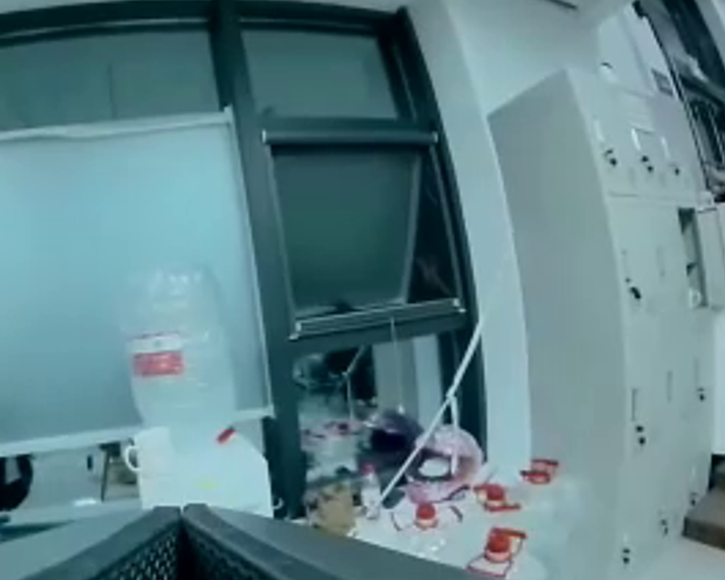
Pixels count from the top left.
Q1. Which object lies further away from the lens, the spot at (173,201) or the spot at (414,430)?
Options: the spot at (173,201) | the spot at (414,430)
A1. the spot at (414,430)

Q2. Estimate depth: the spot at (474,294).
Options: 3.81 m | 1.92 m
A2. 1.92 m

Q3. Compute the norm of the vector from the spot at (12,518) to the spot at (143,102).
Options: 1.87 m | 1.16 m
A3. 1.87 m

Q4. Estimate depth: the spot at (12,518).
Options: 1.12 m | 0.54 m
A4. 1.12 m

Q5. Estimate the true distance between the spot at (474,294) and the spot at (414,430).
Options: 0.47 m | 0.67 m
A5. 0.67 m

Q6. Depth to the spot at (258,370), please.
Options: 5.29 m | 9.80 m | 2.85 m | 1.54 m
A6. 1.54 m

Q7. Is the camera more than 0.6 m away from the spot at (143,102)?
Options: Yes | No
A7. Yes

